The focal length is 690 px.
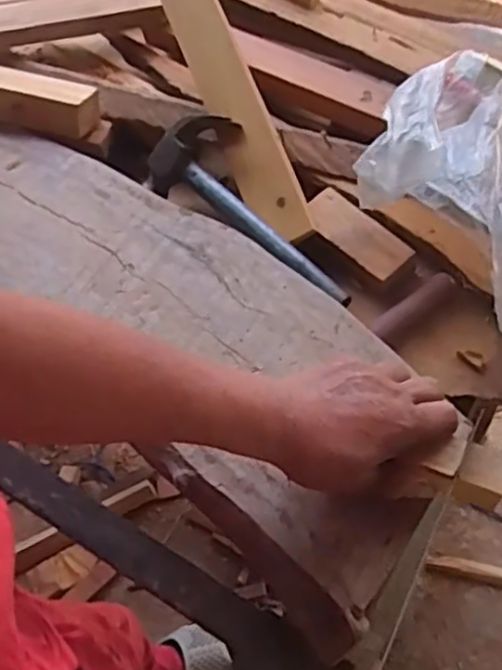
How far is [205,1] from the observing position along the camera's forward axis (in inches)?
25.97

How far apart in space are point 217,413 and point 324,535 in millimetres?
123

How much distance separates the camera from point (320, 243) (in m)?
0.607

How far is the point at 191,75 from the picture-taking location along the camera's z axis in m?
0.716

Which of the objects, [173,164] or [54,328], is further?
[173,164]

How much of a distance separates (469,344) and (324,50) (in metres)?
0.352

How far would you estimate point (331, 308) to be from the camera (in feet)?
1.735

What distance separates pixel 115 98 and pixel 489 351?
437 millimetres

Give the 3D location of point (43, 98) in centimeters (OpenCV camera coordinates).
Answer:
(-19.2, -22.1, 65.3)

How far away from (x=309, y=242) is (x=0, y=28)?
0.400 metres

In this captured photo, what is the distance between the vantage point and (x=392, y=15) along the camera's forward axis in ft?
2.340

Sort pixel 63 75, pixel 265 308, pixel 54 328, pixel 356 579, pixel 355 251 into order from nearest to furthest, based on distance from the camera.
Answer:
pixel 54 328 → pixel 356 579 → pixel 265 308 → pixel 355 251 → pixel 63 75

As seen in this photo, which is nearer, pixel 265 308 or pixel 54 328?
pixel 54 328

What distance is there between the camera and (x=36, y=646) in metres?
0.277

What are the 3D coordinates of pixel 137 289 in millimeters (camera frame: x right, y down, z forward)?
(-89, -37, 557)

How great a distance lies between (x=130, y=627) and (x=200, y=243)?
416 millimetres

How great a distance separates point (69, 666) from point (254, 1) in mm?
663

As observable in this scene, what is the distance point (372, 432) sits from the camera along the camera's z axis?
40.5 cm

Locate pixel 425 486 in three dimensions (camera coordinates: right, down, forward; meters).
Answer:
(0.112, 0.097, 0.434)

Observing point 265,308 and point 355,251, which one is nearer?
point 265,308

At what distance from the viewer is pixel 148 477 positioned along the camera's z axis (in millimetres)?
1281

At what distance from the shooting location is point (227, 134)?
0.646 m

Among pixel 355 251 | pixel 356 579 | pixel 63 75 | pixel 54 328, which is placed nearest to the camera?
pixel 54 328
